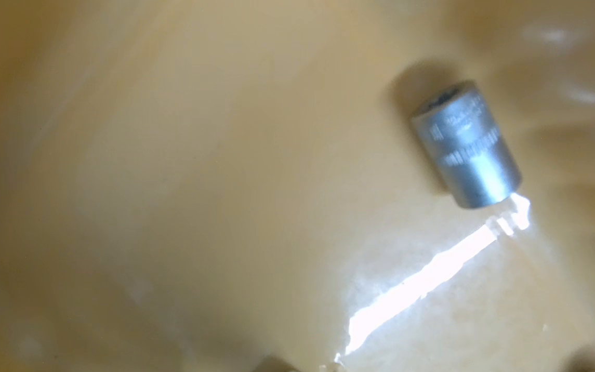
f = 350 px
Depth reading at the tray @ (121, 194)?
9.0 cm
What's the distance between the tray @ (121, 194) and pixel (219, 220)?
2.8 cm
Report the depth value at pixel (219, 220).
9.3 cm
I'm checking: pixel (53, 89) further than 20 cm from the camera?
no
What's the camera's distance to pixel (208, 265)?
9.5 cm
What's the depth to pixel (562, 215)?
9.7 cm
Find the depth of pixel (267, 241).
9.6 cm
Say the depth of pixel (96, 134).
8.7 cm
